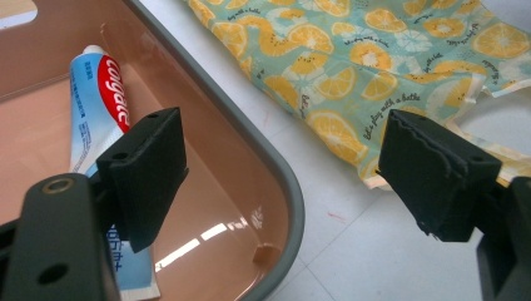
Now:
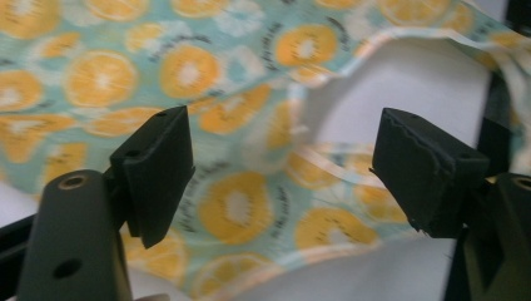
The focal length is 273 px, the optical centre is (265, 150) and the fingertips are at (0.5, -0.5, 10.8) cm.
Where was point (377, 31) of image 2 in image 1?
[526, 78]
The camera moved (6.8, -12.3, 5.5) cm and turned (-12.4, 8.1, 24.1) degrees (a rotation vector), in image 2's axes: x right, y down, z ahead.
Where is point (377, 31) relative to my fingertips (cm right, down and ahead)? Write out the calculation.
In image 1: (526, 78)
Lens distortion: small
Without the rotation = (526, 78) rotated by (12.4, -8.1, -24.1) degrees = (425, -74)
Shift in y = -74 - 31 = -105 px
Pixels from centre = -74 - 150 = -224 px
Depth = (focal length * move down - pixels from centre * move ahead) / shift = (273 * (-12.3) - (-224) * 5.5) / (-105) = (-3357.9 - (-1232)) / (-105) = -2125.9 / (-105) = 20.2 cm
Right of the camera = (x - centre x) * depth / focal length = (377 - 265) * 20.2 / 273 = 8.3 cm
Down from the camera = (y - centre y) * depth / focal length = (31 - 150) * 20.2 / 273 = -8.8 cm
From the fingertips = (right, down, depth) - fingertips = (8.3, -8.8, 20.2) - (0.5, -0.5, 10.8) = (7.8, -8.3, 9.4) cm
Is that point where the fingertips would close? no
